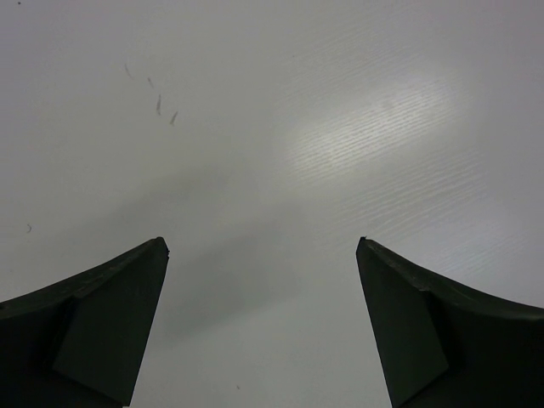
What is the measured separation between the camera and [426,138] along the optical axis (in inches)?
11.81

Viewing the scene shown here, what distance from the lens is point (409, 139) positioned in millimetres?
300

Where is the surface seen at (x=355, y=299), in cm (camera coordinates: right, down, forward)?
(7.6, 9.0, 31.3)

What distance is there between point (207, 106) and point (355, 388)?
11.82 inches

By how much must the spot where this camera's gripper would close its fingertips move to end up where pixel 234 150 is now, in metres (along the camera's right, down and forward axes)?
(-0.030, -0.067, 0.149)

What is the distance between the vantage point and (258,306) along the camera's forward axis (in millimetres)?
312

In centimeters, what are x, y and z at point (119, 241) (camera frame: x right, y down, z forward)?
(-14.3, 3.4, 30.3)

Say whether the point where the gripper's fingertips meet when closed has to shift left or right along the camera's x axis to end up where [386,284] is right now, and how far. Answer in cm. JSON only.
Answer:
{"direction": "right", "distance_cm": 4.4}

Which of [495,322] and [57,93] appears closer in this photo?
[495,322]

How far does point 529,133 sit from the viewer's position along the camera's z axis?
302 millimetres

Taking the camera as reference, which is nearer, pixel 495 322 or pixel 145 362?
pixel 495 322

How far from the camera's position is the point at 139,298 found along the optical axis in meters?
0.121

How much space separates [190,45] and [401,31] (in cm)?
18.6

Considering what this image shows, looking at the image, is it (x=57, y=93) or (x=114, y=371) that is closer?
(x=114, y=371)

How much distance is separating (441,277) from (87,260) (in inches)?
12.07

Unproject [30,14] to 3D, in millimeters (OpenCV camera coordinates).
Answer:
(-211, -164, 285)

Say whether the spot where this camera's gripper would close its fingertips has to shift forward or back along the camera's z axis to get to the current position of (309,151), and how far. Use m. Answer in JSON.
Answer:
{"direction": "forward", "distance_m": 0.150}

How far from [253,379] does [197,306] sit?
9.0 centimetres

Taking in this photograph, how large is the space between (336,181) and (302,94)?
8.3 centimetres

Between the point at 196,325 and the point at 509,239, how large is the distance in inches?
12.04

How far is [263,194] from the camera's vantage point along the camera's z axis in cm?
30.2

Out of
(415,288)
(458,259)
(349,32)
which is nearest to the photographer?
(415,288)

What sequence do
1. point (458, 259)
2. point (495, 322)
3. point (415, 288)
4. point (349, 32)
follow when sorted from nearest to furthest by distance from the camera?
1. point (495, 322)
2. point (415, 288)
3. point (349, 32)
4. point (458, 259)

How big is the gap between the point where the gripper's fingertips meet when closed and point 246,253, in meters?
0.161

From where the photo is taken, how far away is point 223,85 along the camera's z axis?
0.293 metres

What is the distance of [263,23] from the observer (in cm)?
28.9

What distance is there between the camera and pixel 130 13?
286mm
